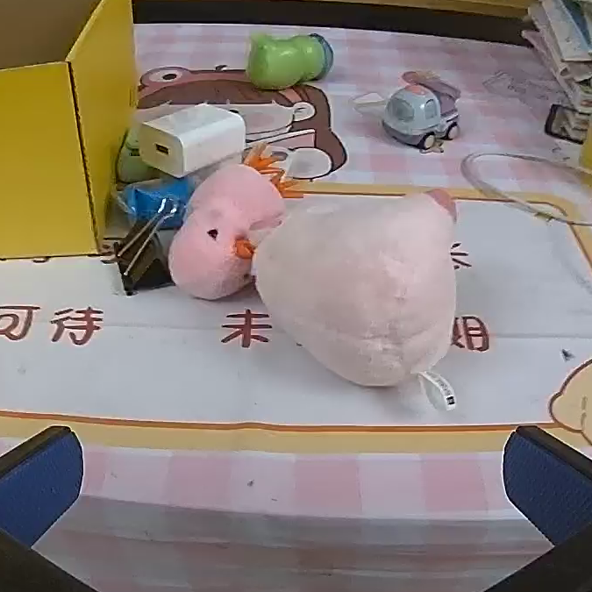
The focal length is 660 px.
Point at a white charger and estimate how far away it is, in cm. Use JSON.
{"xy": [188, 140], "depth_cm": 36.5}
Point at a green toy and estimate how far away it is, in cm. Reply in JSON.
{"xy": [282, 57], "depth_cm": 53.1}
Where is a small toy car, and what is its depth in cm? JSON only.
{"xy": [420, 119], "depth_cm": 46.3}
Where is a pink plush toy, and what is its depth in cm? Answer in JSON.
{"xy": [323, 271], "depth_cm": 26.8}
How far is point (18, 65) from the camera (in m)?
0.490
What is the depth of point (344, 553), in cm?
24.8
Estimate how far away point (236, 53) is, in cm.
62.4
